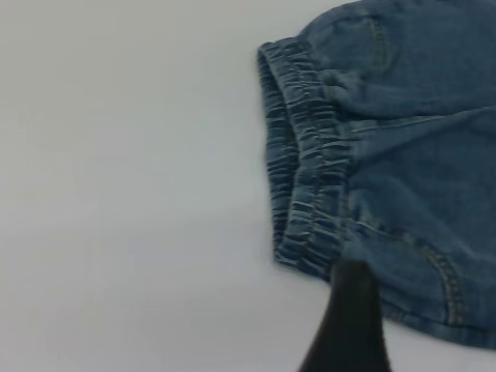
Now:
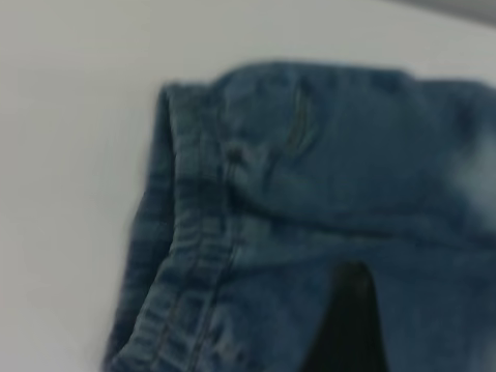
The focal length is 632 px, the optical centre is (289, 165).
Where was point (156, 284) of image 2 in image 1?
[297, 186]
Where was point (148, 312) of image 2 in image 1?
[296, 205]
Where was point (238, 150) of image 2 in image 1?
[333, 76]
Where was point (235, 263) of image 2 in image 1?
[355, 156]
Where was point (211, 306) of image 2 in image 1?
[346, 193]
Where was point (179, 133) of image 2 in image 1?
[280, 76]
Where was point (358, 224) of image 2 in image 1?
[455, 107]
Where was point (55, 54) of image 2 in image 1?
[168, 50]
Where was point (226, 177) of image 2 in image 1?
[328, 96]
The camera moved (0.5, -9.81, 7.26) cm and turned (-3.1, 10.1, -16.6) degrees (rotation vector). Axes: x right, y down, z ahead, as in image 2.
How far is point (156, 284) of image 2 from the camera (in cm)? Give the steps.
Same point in image 1: (297, 186)
Lens distortion: small
Without the rotation = (297, 186) rotated by (3.1, -10.1, 16.6) degrees = (185, 137)
Shift in y = 137 - 284 = -147 px
Pixels from centre = 137 - 165 = -28 px
Depth = (focal length * move down - pixels from centre * move ahead) / shift = (632 * (-9.81) - (-28) * 7.26) / (-147) = (-6199.92 - (-203.28)) / (-147) = -5996.64 / (-147) = 40.8 cm
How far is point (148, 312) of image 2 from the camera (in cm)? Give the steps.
Same point in image 1: (296, 205)
Lens distortion: small
Without the rotation = (296, 205) rotated by (3.1, -10.1, 16.6) degrees = (178, 156)
Shift in y = 156 - 312 = -156 px
Pixels from centre = 156 - 165 = -9 px
Depth = (focal length * move down - pixels from centre * move ahead) / shift = (632 * (-9.81) - (-9) * 7.26) / (-156) = (-6199.92 - (-65.34)) / (-156) = -6134.58 / (-156) = 39.3 cm
